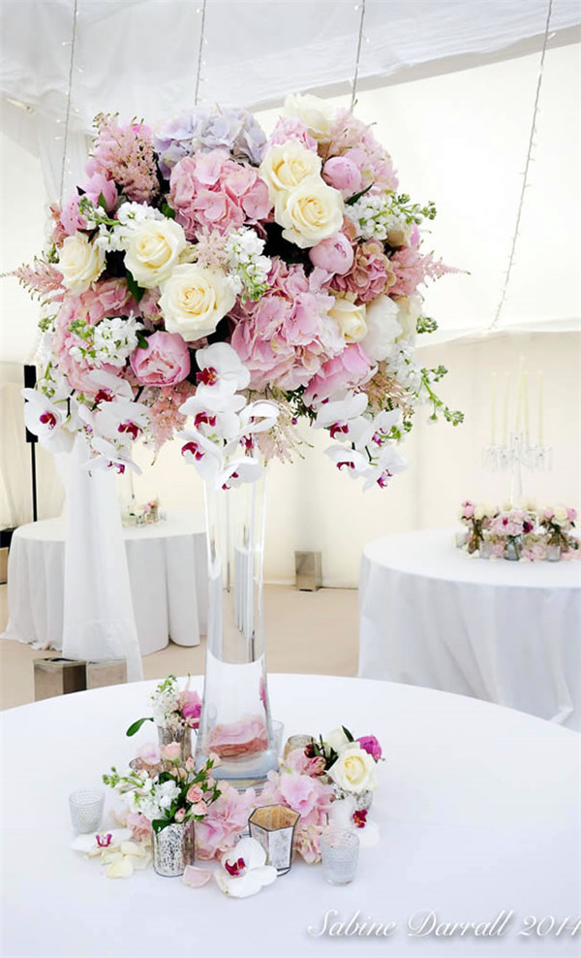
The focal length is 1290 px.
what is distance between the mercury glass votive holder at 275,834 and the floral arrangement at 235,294 about 66 cm
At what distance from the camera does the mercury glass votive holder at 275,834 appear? about 158 cm
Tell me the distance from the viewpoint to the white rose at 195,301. about 155 cm
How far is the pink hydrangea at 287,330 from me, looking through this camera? about 157 cm
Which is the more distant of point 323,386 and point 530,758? point 530,758
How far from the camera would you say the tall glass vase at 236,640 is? about 173 cm
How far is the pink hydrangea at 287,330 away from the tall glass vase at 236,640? about 43 cm
